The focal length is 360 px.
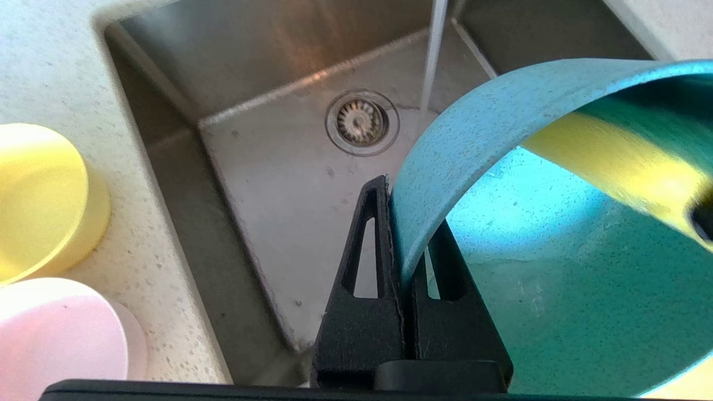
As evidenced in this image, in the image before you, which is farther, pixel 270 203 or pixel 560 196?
pixel 270 203

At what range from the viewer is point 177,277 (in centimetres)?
28.9

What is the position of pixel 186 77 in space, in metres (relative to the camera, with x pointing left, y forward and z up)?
(0.225, 0.484, 0.168)

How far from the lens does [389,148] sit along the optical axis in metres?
0.588

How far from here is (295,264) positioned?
51.7 centimetres

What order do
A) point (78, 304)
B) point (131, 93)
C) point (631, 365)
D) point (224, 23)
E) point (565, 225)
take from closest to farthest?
point (631, 365), point (565, 225), point (78, 304), point (131, 93), point (224, 23)

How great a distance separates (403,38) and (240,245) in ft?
1.475

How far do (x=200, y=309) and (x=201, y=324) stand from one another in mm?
12

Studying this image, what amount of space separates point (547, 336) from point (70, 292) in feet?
0.963

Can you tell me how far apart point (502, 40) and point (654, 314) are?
1.754 ft

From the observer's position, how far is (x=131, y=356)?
23.1cm

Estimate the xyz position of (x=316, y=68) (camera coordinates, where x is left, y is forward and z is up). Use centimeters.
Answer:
(6.2, 59.6, 22.2)

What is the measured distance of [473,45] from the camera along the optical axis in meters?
0.629

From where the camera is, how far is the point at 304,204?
1.805 ft

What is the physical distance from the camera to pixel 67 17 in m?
0.364

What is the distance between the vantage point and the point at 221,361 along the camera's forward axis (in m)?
0.274

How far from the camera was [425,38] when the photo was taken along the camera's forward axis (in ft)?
2.123

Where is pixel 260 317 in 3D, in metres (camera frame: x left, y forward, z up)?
(0.108, 0.421, -0.134)

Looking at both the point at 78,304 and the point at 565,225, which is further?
the point at 78,304

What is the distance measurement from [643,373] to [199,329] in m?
0.271

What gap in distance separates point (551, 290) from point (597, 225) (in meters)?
0.034

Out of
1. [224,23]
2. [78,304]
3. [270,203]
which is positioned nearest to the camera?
[78,304]
